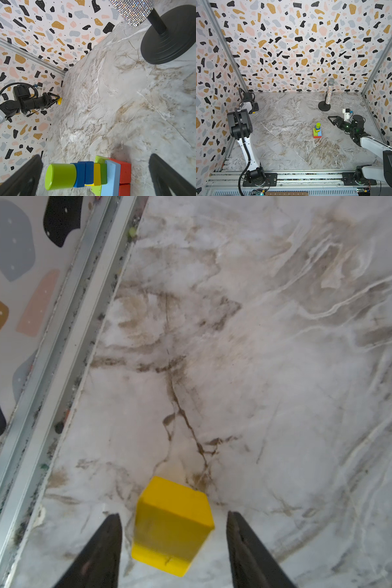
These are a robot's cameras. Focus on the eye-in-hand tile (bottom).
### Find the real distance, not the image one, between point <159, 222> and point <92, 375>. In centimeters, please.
9.8 centimeters

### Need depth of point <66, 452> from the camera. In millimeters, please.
117 millimeters

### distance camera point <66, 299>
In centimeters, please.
17.7 centimeters

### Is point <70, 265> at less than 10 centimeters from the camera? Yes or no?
No

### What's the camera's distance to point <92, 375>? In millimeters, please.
124 millimeters

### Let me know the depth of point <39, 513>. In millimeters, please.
112 millimeters

